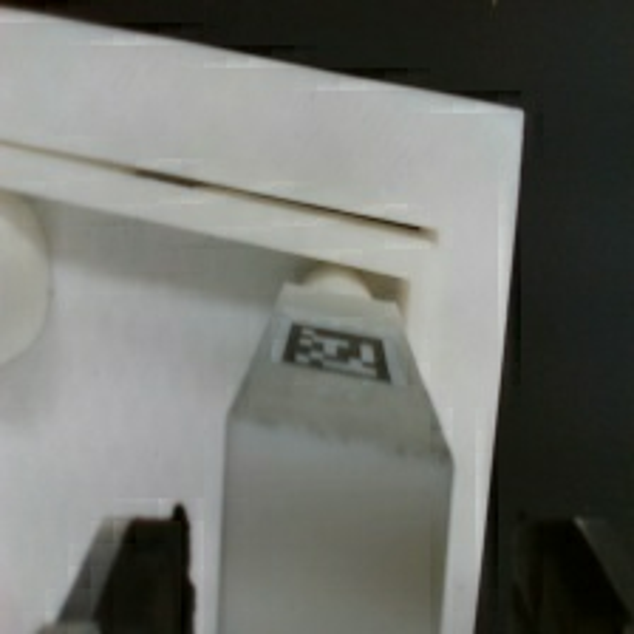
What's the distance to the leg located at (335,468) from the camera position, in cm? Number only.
6.2
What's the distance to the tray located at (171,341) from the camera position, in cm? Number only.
15.3
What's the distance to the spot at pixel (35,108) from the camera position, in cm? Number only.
12.4
